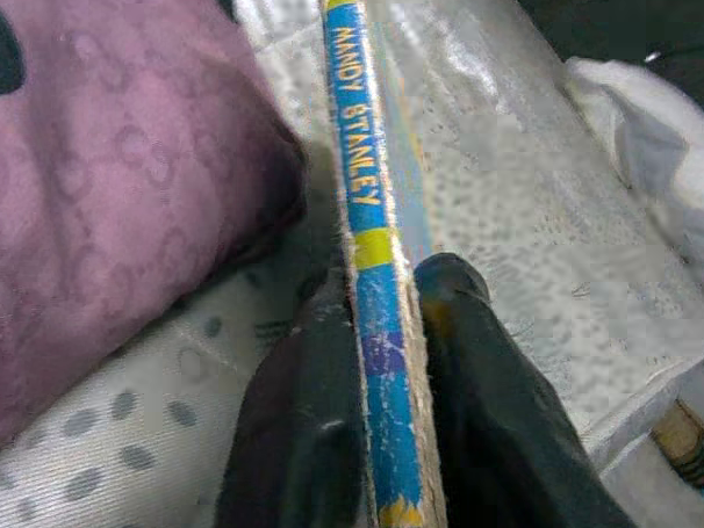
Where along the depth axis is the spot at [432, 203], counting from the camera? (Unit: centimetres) 27.2 cm.
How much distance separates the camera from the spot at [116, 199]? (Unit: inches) 4.4 in.
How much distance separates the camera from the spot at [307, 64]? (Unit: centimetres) 26.3 cm.
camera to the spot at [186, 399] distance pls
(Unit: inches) 5.7 in.
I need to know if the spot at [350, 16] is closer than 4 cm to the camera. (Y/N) N.
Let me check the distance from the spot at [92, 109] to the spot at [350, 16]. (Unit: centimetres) 6.6 cm.
